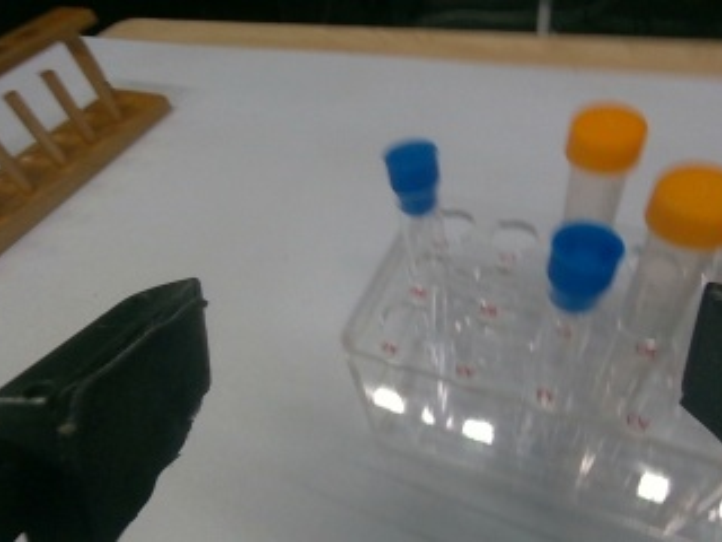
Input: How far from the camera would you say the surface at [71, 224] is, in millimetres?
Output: 355
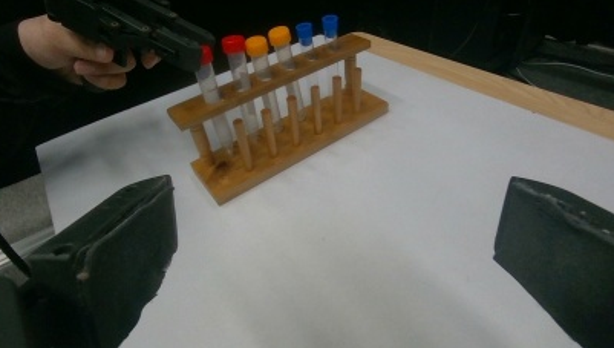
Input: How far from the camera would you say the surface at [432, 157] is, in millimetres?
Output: 355
